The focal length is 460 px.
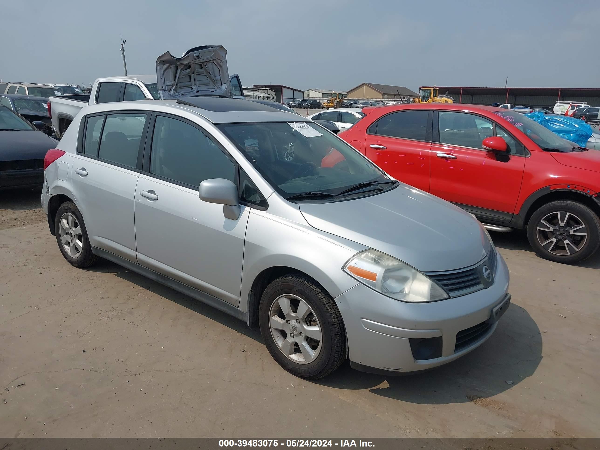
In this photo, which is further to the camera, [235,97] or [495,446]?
[235,97]

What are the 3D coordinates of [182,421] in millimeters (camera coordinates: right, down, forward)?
(-680, 1138, 2646)

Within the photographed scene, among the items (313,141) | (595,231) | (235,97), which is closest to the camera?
(313,141)

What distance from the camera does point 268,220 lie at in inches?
120

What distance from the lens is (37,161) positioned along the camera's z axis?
7375 mm

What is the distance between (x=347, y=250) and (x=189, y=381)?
4.50 ft

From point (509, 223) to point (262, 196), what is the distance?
3741 millimetres

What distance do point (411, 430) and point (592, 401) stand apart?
126cm

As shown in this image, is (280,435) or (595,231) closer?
(280,435)

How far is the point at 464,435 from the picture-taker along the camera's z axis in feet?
8.46

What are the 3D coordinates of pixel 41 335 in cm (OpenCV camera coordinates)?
(-200, 86, 353)

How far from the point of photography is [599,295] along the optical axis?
4.50 meters

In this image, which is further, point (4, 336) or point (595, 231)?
point (595, 231)

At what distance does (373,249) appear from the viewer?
108 inches

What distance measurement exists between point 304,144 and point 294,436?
7.46 feet

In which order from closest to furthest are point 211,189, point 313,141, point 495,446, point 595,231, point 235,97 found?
point 495,446, point 211,189, point 313,141, point 595,231, point 235,97

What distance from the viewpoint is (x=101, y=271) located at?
476 centimetres

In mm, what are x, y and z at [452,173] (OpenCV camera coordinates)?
(1976, -667, 5918)

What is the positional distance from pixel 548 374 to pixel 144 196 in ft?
10.9

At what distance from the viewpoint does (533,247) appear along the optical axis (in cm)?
546

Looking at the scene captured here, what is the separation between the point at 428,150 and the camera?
611 centimetres

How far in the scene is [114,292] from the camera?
4.30m

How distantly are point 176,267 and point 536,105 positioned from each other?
62.6 meters
